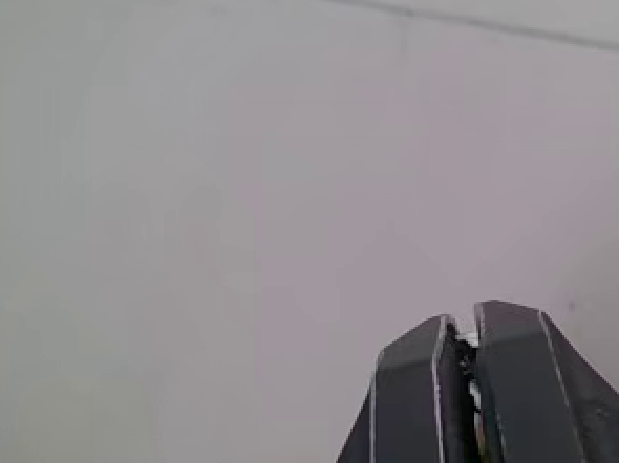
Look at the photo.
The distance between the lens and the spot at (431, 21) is 0.207 meters.
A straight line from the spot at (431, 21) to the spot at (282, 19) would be 0.042 meters long.
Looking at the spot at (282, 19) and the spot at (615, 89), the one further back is the spot at (282, 19).
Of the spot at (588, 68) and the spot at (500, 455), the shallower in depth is the spot at (500, 455).
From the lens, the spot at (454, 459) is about 0.067 meters away.
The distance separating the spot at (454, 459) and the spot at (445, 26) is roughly 0.154 meters.
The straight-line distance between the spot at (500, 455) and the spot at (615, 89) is 0.128 meters.
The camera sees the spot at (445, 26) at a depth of 0.204 meters.
